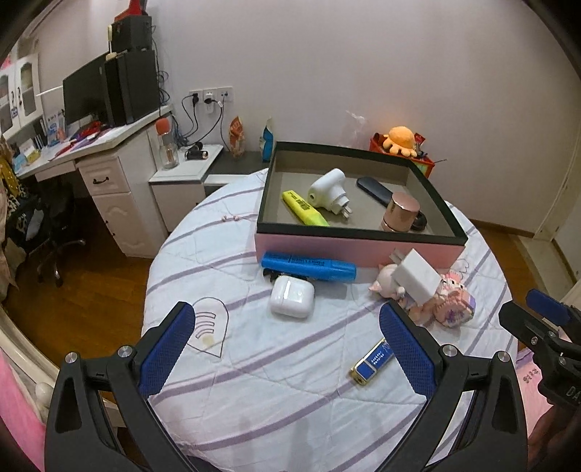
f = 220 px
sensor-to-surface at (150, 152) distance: 90.7 cm
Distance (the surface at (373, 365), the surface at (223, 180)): 97.0 cm
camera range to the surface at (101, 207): 84.1 cm
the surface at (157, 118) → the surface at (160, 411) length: 123.1 cm
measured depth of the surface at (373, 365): 17.1 cm
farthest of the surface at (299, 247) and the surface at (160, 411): the surface at (299, 247)
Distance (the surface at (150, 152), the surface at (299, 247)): 104.6 cm
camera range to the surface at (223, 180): 98.2 cm
